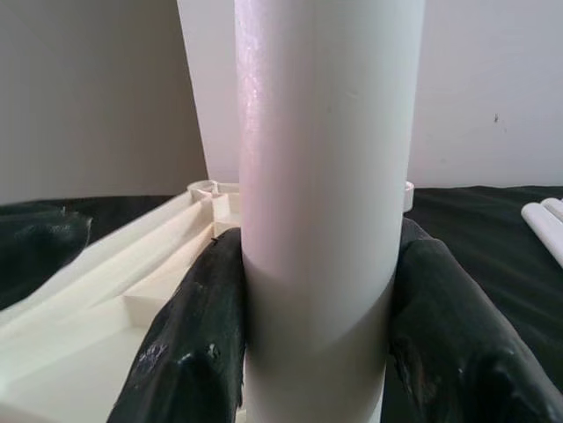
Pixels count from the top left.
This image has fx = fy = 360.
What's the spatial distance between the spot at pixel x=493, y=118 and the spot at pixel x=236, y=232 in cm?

About 58.8 cm.

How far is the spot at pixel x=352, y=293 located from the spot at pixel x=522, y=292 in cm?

About 31.3 cm.

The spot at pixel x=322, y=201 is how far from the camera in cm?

About 6.3 cm.

